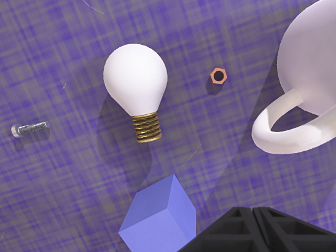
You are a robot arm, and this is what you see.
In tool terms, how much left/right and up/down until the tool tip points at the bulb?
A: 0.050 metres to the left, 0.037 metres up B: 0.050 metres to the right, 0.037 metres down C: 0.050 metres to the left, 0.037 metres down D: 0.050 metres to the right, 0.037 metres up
A: 0.050 metres to the left, 0.037 metres up
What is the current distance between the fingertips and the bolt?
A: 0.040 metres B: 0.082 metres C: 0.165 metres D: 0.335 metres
C: 0.165 metres
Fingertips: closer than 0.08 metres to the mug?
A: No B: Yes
B: Yes
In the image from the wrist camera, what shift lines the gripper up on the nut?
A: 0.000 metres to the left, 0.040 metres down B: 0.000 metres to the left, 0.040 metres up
B: 0.000 metres to the left, 0.040 metres up
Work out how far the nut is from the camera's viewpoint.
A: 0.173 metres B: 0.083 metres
A: 0.173 metres
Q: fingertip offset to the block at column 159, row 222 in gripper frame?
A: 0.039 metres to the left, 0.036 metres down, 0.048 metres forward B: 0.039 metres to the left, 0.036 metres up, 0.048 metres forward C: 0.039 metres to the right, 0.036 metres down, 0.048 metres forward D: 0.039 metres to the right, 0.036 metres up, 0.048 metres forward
A: 0.039 metres to the left, 0.036 metres down, 0.048 metres forward
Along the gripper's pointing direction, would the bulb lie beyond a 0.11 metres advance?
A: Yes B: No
B: No
